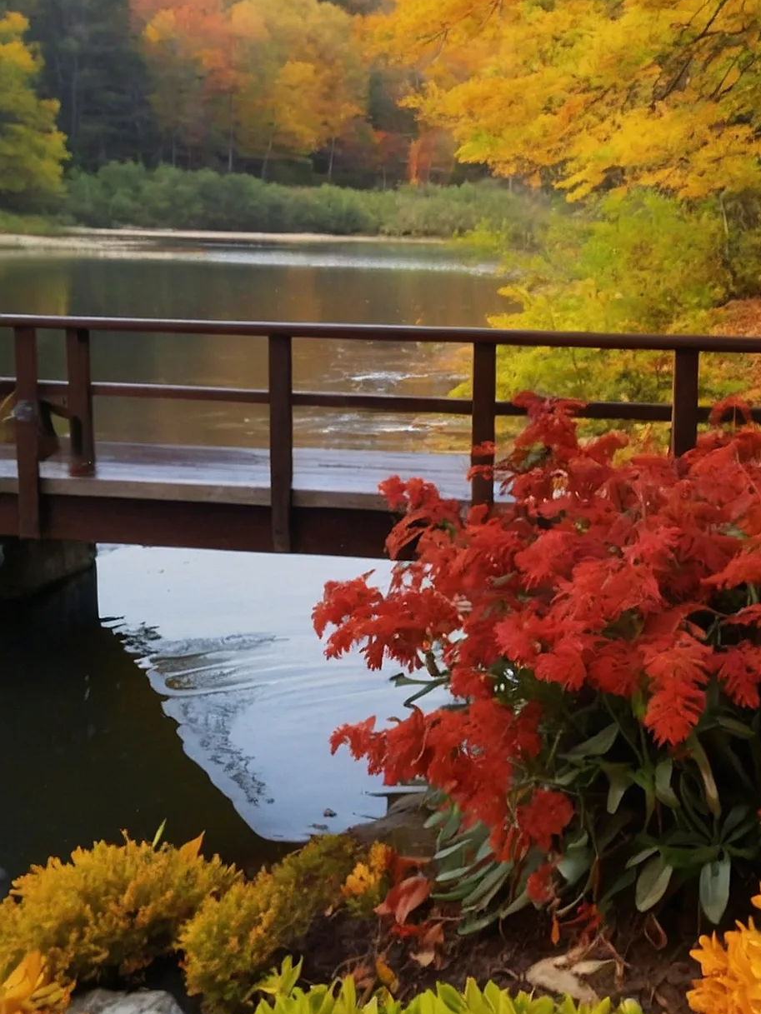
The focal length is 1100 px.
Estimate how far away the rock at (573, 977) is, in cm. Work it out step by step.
Endpoints: (531, 966), (603, 970)
Physical span ≈ 14.0 cm
Span in pixels = sqrt((603 - 531)^2 + (970 - 966)^2) = 72 px
Depth = focal length * physical span / span in pixels = 1100 * 14.0 / 72 = 213.9 cm
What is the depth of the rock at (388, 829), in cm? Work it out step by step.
Endpoints: (350, 831), (435, 831)
Physical span ≈ 24.4 cm
Span in pixels = 435 - 350 = 85 px
Depth = focal length * physical span / span in pixels = 1100 * 24.4 / 85 = 315.8 cm
